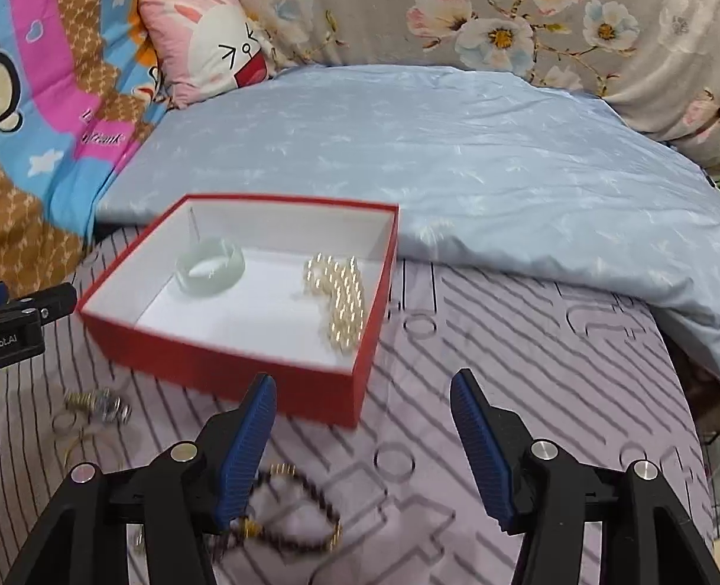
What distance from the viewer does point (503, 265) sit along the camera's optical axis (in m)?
0.329

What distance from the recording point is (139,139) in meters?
0.554

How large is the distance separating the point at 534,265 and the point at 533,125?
0.487 m

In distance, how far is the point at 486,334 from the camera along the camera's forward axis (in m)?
0.287

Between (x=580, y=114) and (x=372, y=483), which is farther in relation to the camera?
(x=580, y=114)

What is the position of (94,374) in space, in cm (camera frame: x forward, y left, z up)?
(25.3, 23.2, -7.2)

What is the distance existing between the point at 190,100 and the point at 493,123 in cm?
70.8

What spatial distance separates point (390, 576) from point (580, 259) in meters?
0.321

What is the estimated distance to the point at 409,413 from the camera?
0.237 meters

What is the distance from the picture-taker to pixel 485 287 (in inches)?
12.93

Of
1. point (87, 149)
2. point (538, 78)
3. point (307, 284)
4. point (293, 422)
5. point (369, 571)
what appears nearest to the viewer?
point (369, 571)

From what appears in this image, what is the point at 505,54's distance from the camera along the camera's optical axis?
805 millimetres

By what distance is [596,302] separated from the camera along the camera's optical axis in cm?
31.1

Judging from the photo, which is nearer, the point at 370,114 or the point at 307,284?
the point at 307,284

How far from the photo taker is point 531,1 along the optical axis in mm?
648

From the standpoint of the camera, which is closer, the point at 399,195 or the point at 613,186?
the point at 399,195

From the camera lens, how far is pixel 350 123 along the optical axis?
1.912 ft

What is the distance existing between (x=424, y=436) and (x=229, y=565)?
150 millimetres

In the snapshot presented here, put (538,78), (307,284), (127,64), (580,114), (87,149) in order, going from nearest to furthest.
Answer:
1. (307,284)
2. (87,149)
3. (127,64)
4. (580,114)
5. (538,78)

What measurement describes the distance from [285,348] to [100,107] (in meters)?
0.634

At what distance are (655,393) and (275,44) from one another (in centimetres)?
120.9

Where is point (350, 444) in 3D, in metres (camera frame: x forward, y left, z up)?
(0.221, 0.006, -0.098)

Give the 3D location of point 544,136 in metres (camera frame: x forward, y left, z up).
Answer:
(0.596, -0.353, 0.299)
